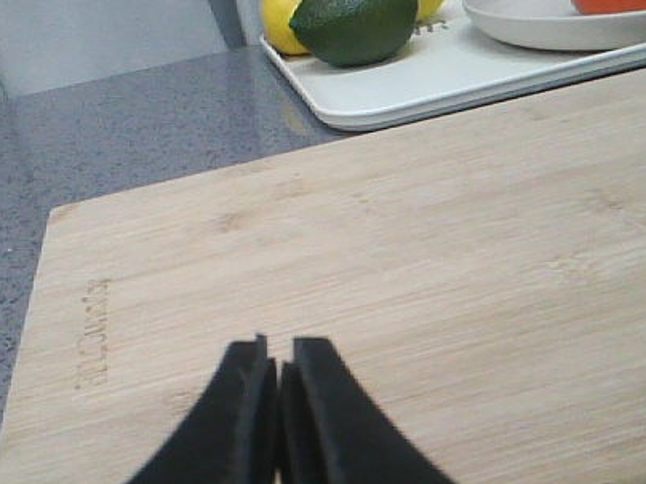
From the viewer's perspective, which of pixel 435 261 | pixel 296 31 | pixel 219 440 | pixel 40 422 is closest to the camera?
pixel 219 440

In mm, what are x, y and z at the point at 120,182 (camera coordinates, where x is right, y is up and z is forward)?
(-111, 33, 426)

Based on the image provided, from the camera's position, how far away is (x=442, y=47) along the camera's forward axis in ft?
1.811

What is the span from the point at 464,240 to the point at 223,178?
133mm

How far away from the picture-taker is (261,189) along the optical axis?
344 mm

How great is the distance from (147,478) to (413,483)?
1.03 inches

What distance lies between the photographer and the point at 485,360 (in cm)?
21.7

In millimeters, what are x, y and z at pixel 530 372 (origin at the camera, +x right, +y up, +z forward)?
(54, -34, 210)

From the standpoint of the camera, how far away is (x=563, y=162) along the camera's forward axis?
32.2 cm

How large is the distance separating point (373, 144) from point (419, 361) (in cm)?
17.1

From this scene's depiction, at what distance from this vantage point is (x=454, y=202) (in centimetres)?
30.5

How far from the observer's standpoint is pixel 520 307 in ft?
0.776

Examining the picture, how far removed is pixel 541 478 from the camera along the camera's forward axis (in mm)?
179

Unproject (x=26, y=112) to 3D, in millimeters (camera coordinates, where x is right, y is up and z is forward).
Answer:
(-228, 100, 590)

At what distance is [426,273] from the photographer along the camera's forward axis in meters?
0.262

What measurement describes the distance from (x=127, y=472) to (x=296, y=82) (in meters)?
0.335

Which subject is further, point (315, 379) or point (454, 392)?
point (454, 392)

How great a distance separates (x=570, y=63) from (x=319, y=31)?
161 millimetres

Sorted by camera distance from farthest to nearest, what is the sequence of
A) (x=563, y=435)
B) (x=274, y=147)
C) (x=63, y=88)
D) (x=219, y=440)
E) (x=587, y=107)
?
1. (x=63, y=88)
2. (x=274, y=147)
3. (x=587, y=107)
4. (x=563, y=435)
5. (x=219, y=440)

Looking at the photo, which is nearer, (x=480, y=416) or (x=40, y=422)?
(x=480, y=416)

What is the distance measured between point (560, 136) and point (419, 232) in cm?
9.8

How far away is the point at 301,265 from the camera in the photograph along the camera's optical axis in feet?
0.914

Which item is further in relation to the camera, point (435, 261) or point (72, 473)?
point (435, 261)
